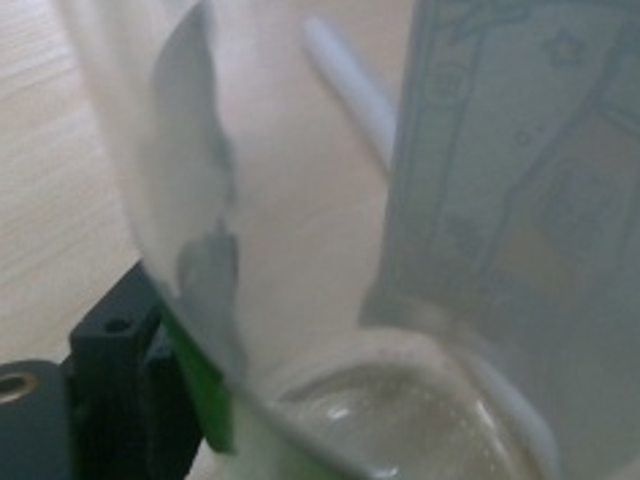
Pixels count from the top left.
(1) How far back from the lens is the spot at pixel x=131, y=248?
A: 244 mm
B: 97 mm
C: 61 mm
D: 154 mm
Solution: D
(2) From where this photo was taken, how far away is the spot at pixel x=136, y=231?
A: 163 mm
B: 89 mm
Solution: A
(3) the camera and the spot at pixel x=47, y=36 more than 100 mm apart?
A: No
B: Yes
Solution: B
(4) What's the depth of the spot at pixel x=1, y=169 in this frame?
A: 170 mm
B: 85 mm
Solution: A
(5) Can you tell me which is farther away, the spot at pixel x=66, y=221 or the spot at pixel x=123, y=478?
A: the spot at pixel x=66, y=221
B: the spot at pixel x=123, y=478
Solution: A
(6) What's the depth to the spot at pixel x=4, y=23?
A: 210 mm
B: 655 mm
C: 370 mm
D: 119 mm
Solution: A
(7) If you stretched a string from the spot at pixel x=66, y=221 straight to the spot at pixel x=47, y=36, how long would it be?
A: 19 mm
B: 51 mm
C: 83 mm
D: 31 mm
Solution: C
